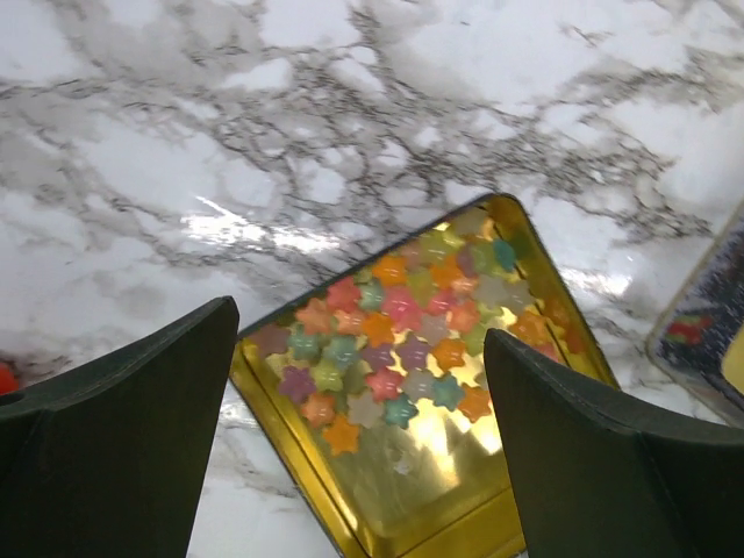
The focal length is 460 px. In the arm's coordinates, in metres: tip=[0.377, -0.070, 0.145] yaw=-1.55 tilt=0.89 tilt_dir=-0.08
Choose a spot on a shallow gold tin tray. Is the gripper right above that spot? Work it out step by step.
Shallow gold tin tray: at (422, 491)
Spot straight below the gripper: (340, 318)
Gap right in the picture ≈ 0.051 m
Gap up in the picture ≈ -0.108 m
Picture right, in the arm's axes = (cos(yaw), sin(yaw)) = (cos(-1.55), sin(-1.55)) = (0.021, -1.000)
Picture up, in the arm's axes = (-sin(yaw), cos(yaw)) = (1.000, 0.021)
Move = gap right × picture right + gap up × picture up = 0.051 × (0.021, -1.000) + (-0.108) × (1.000, 0.021) = (-0.107, -0.053) m
Target = tip + move = (0.377, -0.070) + (-0.107, -0.053) = (0.270, -0.123) m
Length of the move = √((-0.107)² + (-0.053)²) = 0.119 m
Lined up (within 0.02 m)? 0.119 ≥ 0.02, so no
